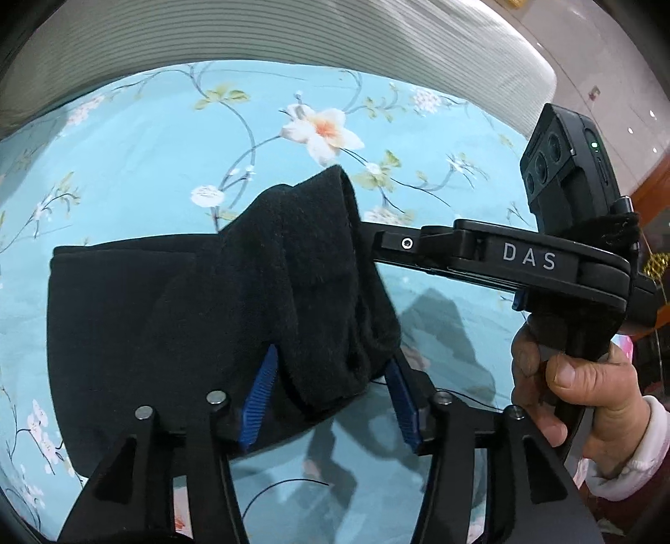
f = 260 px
<question>How far from the camera would you say the blue flowered bedsheet @ column 168, row 138 is? Roughly is fine. Don't use digits. Don't guess: give 'None' if it isn't shown.</question>
<answer>Twenty-two centimetres</answer>
<question>Checking: how far is point column 145, row 329 from my camera right now? Roughly is fine. Don't use digits.</question>
<answer>Fourteen centimetres</answer>
